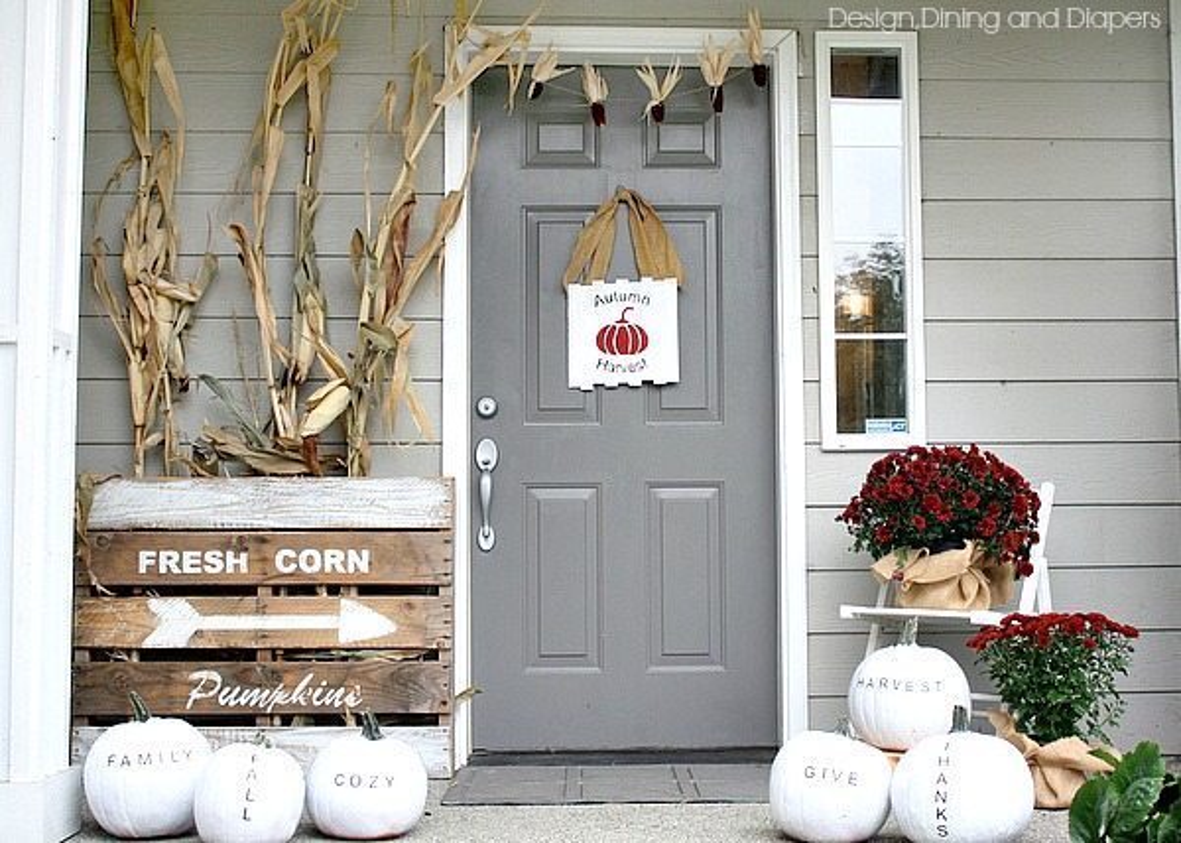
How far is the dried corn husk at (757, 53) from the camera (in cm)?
439.1
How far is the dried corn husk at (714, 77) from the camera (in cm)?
439.5
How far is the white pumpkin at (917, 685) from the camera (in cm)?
367.4
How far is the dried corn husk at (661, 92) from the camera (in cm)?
443.8
